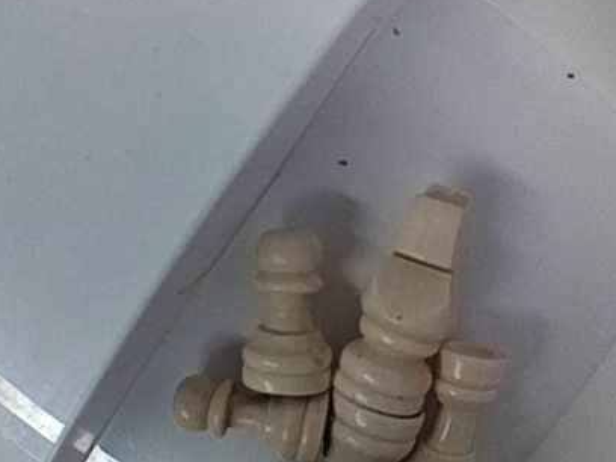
how far the white tray at pixel column 52, row 135 from point column 44, row 169
(in metres)
=> Approximately 0.007 m.
Quick one: depth of point column 44, row 169? (in metres)
=> Approximately 0.096 m.
Check whether the distance from the camera to the white tray at pixel column 52, row 135 exceeds 0.04 m. Reply YES or NO.
=> YES.
How far apart are point column 12, row 18 and point column 506, row 432 in real space, point to point? (in metres)
=> Approximately 0.139 m.
Please report the distance between the lens and point column 557, row 314. (in metres)
=> Approximately 0.094 m.
What's the depth to point column 320, row 289? (in metres)
=> Approximately 0.095 m.
